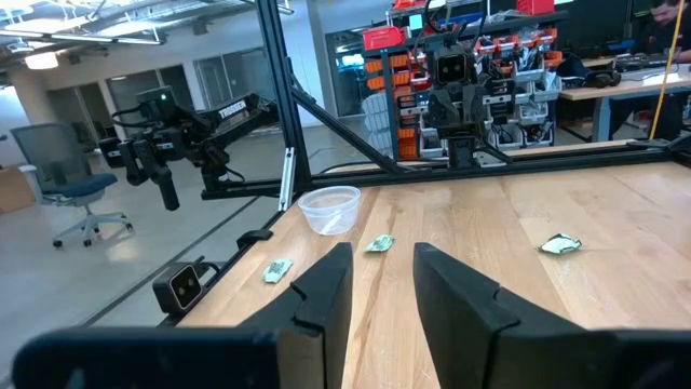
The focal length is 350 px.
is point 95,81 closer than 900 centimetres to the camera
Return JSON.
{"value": true}
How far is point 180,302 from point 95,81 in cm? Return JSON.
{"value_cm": 606.4}
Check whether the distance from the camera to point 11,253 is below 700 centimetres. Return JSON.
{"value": true}
